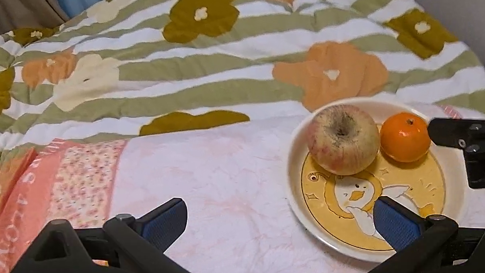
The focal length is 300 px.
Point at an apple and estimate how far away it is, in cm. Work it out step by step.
Position in the image: (342, 135)
Edges: (319, 112), (367, 166)
Size in pixels = sqrt((367 - 319)^2 + (166 - 112)^2) = 72 px
Real size: about 7.1 cm
Distance = focal length * real size / size in pixels = 300 * 7.1 / 72 = 29.6 cm
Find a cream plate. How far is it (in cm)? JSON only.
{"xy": [433, 186], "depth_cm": 29.6}
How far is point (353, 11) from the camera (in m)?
0.83
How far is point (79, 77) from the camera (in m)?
0.77
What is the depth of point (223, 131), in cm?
38.3
